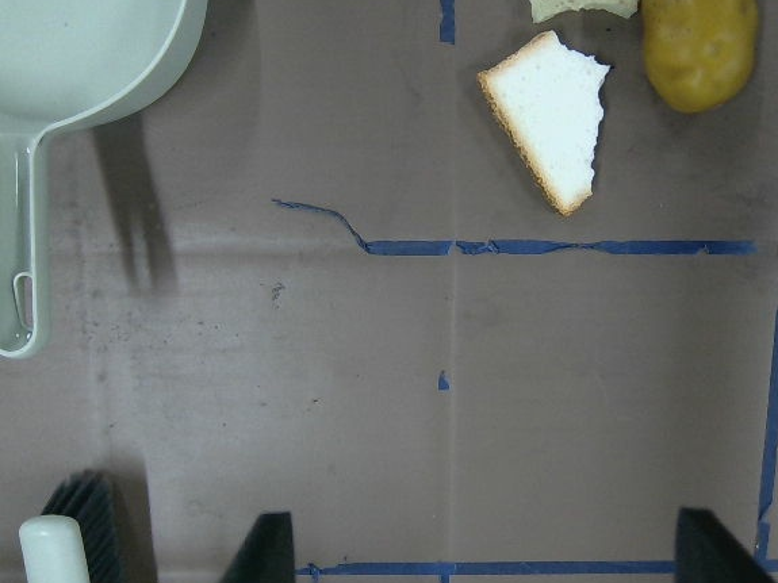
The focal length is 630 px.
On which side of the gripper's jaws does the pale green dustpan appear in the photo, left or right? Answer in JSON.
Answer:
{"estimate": "left"}
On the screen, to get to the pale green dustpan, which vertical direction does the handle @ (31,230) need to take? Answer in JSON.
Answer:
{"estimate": "up"}
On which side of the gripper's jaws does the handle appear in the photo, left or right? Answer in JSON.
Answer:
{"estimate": "left"}
